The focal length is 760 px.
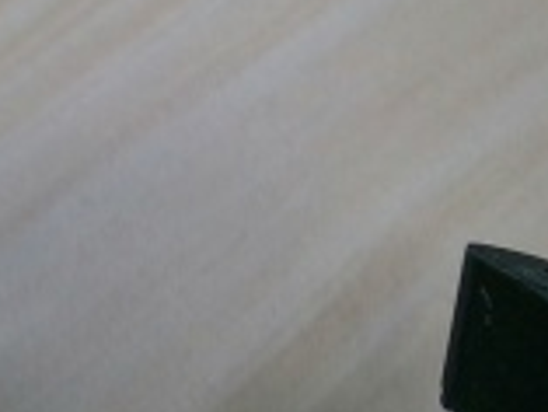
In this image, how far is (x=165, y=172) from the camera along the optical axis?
13.8cm

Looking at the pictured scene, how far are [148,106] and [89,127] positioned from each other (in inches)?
0.48

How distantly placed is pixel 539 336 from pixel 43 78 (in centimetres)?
9.8

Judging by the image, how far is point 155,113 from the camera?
0.14 m

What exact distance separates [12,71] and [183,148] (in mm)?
37

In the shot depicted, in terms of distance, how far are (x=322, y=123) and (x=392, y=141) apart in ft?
0.04

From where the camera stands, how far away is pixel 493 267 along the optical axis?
93mm

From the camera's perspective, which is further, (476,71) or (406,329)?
(476,71)

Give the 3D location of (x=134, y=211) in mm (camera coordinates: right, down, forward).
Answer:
(-25, 1, 133)

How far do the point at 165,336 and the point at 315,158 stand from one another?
1.76 inches

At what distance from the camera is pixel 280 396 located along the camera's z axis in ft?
0.40

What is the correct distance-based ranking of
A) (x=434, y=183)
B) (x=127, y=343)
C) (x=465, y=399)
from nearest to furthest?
(x=465, y=399)
(x=127, y=343)
(x=434, y=183)

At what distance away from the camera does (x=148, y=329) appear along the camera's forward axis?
0.12 meters

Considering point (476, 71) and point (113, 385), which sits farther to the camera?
point (476, 71)

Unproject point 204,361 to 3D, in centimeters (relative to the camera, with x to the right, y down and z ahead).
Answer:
(-1.1, 2.5, 12.3)

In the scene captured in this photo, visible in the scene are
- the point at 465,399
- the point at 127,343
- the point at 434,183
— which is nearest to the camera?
the point at 465,399

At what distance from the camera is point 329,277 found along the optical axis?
0.14m

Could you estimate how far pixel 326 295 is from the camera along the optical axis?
0.13m

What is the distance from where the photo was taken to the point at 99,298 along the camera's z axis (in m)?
0.12

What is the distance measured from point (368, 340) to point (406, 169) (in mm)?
35

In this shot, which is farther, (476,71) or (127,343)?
(476,71)

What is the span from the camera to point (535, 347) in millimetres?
88

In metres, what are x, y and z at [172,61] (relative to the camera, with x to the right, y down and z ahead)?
(-0.020, -0.029, 0.150)
